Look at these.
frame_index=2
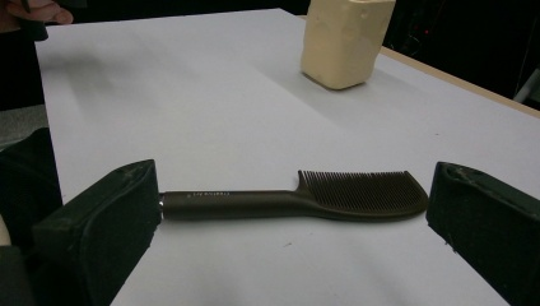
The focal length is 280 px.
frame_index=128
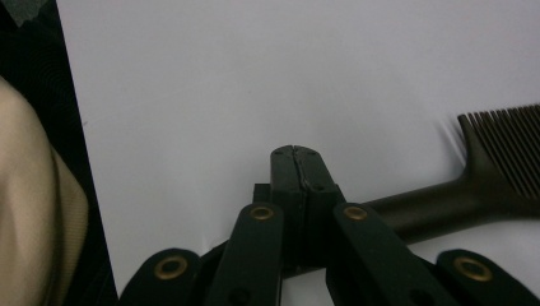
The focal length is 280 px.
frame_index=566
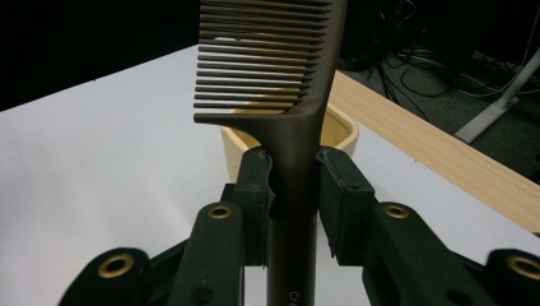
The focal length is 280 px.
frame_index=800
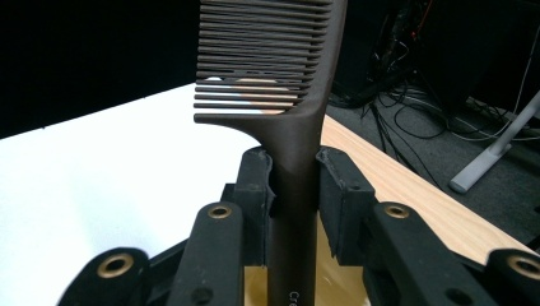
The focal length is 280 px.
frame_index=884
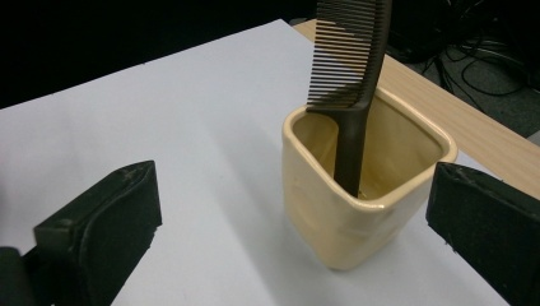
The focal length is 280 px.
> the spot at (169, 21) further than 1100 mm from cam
No
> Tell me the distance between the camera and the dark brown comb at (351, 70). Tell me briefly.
Depth: 179 mm.
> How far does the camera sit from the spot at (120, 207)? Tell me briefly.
Depth: 65 mm.
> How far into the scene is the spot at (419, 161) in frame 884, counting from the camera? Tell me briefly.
It's 182 mm away.
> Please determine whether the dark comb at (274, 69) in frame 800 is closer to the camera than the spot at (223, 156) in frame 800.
Yes
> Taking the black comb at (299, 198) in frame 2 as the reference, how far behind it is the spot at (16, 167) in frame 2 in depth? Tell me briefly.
Something like 105 mm.
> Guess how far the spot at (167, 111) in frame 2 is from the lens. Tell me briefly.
I'd say 303 mm.
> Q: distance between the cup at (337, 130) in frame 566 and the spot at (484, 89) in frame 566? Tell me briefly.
About 1724 mm.
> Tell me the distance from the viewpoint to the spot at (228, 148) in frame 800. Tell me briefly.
I'd estimate 334 mm.
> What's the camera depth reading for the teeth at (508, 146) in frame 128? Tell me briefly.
It's about 105 mm away.
